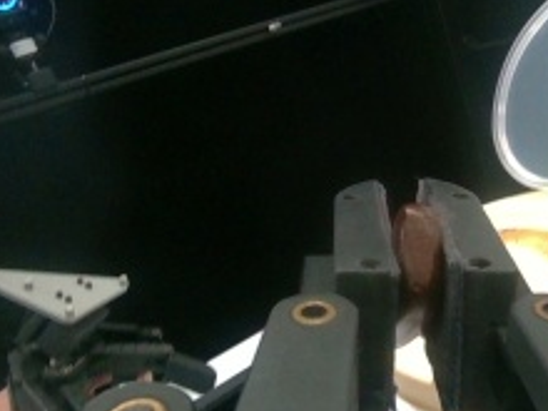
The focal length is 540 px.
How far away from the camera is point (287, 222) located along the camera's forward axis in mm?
1389

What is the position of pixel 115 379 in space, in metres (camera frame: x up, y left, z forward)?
(-0.129, 0.114, 0.422)

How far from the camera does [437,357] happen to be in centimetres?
8.5

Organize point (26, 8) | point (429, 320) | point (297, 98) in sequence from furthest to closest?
point (297, 98) → point (26, 8) → point (429, 320)

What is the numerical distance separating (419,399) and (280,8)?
1.229 m

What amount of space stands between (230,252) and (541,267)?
1075mm

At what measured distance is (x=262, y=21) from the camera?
4.277 ft

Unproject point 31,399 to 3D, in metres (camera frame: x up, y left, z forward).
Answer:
(-0.127, 0.156, 0.381)

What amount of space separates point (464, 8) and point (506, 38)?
0.155 metres

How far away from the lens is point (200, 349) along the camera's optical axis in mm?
1353

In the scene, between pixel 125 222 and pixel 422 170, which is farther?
pixel 422 170

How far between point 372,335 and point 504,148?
0.317 metres

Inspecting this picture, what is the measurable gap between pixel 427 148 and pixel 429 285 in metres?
1.514

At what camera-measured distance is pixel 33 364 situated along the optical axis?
1.307ft

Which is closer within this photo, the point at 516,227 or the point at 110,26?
the point at 516,227

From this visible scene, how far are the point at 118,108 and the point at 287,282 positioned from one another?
58.5cm

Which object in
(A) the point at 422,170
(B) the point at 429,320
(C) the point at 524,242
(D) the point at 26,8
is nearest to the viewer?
(B) the point at 429,320

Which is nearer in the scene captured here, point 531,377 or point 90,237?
point 531,377

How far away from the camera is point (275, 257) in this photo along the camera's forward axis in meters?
1.391

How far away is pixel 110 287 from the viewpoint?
0.421m

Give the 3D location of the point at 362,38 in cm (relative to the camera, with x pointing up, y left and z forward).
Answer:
(44.4, -23.8, 141.3)

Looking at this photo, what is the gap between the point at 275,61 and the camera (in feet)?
4.350

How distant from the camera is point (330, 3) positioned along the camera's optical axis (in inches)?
53.44
